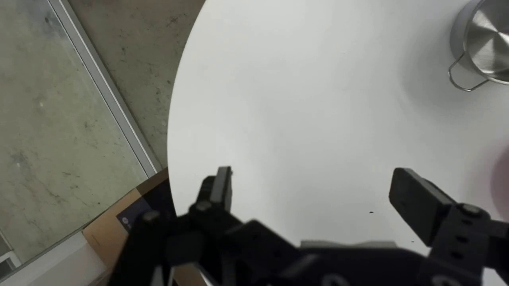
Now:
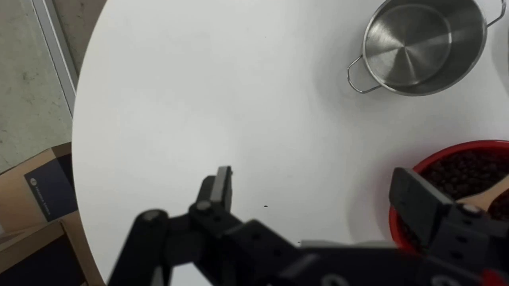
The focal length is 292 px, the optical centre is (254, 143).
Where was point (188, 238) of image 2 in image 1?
on the gripper
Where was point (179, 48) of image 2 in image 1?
[259, 81]
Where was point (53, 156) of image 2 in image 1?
[139, 195]
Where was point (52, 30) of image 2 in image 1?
[102, 78]
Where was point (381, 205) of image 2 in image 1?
[500, 195]
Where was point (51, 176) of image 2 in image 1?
[140, 213]
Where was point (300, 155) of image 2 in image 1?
[401, 160]
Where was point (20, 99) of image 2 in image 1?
[86, 146]
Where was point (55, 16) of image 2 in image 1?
[102, 65]
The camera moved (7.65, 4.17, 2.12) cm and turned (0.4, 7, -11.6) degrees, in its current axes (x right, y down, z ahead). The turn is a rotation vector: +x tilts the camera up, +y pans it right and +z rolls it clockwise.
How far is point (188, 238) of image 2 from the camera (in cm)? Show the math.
In image 1: it moves with the camera, so can't triangulate
Depth by eye ~ 11.0 cm
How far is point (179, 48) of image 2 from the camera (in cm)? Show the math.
In image 1: (259, 81)
Lens distortion: small
With the camera's turn undone = (259, 81) rotated by (-0.4, -7, 11.6) degrees = (236, 82)
Shift in x = 236 - 179 = 57 px
Pixels from centre = 236 - 254 = -18 px
Depth = (focal length * move right - pixels from centre * move ahead) / shift = (292 * 7.65 - (-18) * 2.12) / 57 = (2233.8 - (-38.16)) / 57 = 2271.96 / 57 = 39.9 cm
